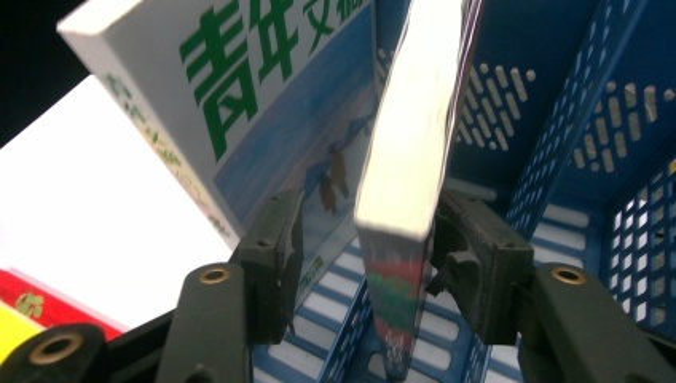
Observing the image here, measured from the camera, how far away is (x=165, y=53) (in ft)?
0.385

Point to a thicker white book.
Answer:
[239,102]

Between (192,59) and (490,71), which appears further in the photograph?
(490,71)

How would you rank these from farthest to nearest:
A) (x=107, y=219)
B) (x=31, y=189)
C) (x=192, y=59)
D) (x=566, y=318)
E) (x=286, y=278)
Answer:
(x=31, y=189) → (x=107, y=219) → (x=192, y=59) → (x=286, y=278) → (x=566, y=318)

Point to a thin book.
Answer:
(410, 160)

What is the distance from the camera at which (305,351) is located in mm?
290

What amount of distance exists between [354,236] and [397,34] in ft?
0.607

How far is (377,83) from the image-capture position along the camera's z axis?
29.9cm

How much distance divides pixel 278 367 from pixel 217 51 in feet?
0.824

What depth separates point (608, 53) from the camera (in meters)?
0.139

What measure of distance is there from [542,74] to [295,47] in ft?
0.579

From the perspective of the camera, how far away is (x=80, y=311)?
0.331 metres

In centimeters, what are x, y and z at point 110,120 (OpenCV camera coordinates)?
(-33.2, -10.4, 50.5)

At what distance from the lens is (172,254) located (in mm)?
362

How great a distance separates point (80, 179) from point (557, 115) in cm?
52.4

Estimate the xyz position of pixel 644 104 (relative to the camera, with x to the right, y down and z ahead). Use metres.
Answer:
(0.207, -0.059, 0.232)

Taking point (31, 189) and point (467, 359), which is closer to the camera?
point (467, 359)

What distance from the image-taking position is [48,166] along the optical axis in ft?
1.530

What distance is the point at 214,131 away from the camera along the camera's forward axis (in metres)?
0.150
